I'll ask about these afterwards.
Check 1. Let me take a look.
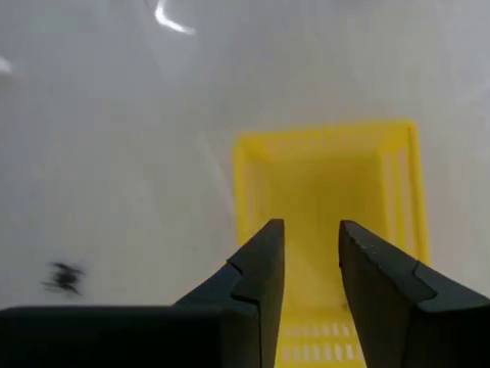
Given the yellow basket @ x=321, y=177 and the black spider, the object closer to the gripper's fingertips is the yellow basket.
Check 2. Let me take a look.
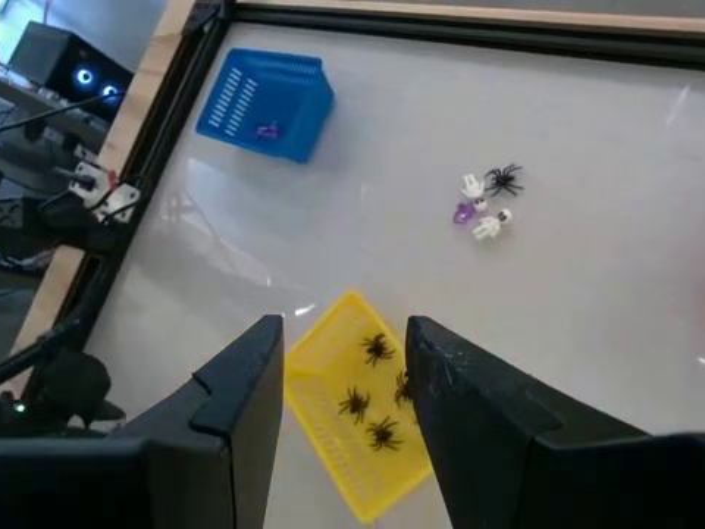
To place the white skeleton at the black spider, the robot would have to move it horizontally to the left in the image.
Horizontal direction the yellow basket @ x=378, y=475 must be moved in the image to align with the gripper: left.
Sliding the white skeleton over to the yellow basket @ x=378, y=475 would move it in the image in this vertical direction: down.
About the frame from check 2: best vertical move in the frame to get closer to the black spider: down
